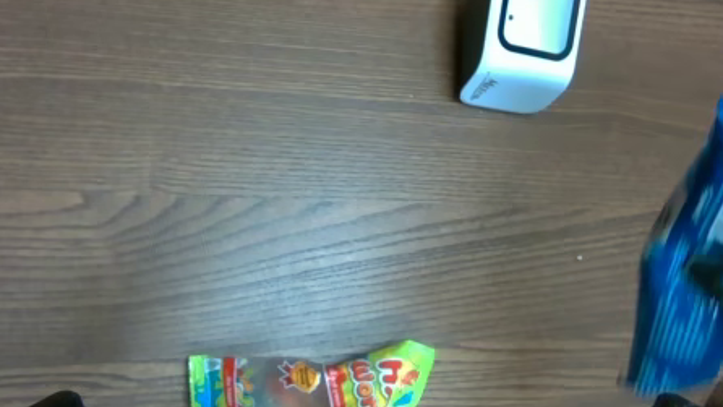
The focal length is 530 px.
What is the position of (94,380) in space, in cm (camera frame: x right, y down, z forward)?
(-18.5, 12.3, 35.6)

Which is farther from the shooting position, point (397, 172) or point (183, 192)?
point (397, 172)

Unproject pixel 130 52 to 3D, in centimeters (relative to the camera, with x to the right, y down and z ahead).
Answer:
(-18.1, -11.8, 41.9)

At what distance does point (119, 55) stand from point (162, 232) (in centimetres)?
14.4

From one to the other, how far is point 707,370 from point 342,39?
0.368 m

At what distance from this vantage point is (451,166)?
47.7 centimetres

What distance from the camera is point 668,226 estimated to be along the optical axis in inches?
10.29

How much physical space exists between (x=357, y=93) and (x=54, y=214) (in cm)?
25.8

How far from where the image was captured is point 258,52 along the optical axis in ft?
1.475

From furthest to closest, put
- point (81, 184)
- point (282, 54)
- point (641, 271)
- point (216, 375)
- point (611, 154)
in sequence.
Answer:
point (611, 154) → point (282, 54) → point (81, 184) → point (216, 375) → point (641, 271)

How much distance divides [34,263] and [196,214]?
0.115 m

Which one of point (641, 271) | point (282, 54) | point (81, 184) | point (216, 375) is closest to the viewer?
point (641, 271)

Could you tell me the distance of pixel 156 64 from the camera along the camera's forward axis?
42.3 cm

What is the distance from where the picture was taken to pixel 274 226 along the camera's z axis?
1.371ft

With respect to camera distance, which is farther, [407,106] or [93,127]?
[407,106]

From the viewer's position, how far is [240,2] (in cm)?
45.6

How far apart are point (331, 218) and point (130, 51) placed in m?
0.205

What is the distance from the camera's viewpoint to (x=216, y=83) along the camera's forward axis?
433 mm

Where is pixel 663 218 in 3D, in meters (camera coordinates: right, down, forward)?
(0.154, 0.008, 0.267)

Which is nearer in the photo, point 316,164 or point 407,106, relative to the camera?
point 316,164

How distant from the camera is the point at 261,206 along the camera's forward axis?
1.373ft

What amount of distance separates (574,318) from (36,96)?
18.96 inches

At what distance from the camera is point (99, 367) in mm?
359
